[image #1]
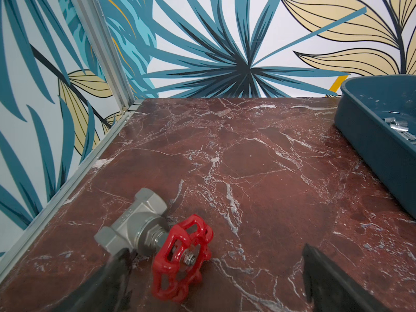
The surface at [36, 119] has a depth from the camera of 28.7cm.
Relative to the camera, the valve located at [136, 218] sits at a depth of 17.1cm.
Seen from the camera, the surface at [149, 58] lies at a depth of 41.0cm.
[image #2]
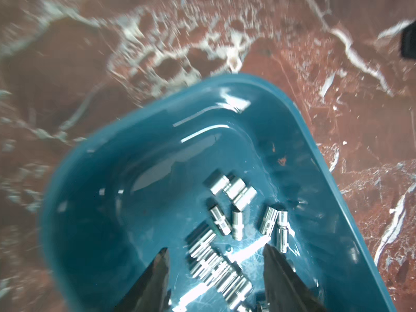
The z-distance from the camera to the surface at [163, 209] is 16.1cm.
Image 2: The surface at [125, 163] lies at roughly 15.1cm from the camera.
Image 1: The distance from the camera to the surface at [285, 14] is 32.5cm.
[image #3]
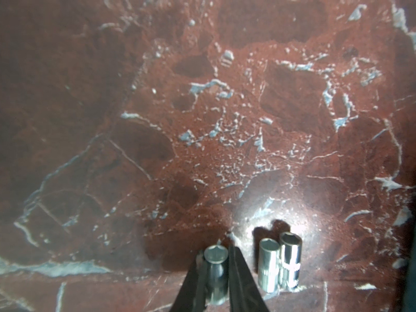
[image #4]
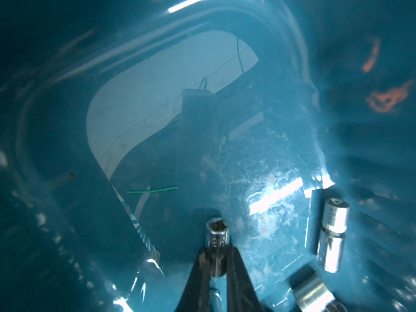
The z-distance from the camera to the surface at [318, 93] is 7.7cm.
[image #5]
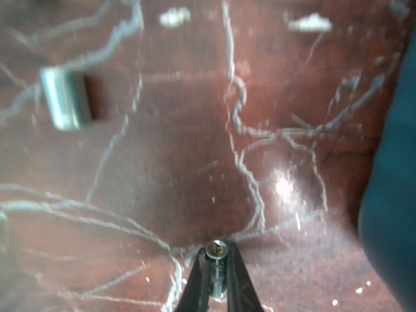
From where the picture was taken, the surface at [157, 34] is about 6.7cm away.
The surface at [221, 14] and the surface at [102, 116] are 6.2cm apart.
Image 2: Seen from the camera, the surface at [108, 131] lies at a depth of 9.8cm.
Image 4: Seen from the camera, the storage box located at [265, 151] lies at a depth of 8.6cm.
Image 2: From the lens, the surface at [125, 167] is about 15.4cm away.
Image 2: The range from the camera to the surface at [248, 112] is 14.7cm.
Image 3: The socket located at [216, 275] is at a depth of 8.8cm.
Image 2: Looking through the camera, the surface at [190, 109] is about 12.3cm away.
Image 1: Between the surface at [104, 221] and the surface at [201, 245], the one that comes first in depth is the surface at [201, 245].
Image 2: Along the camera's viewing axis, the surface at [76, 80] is 16.0cm out.
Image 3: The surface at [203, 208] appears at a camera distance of 9.3cm.
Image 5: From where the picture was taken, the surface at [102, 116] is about 7.9cm away.
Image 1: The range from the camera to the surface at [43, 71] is 29.3cm.
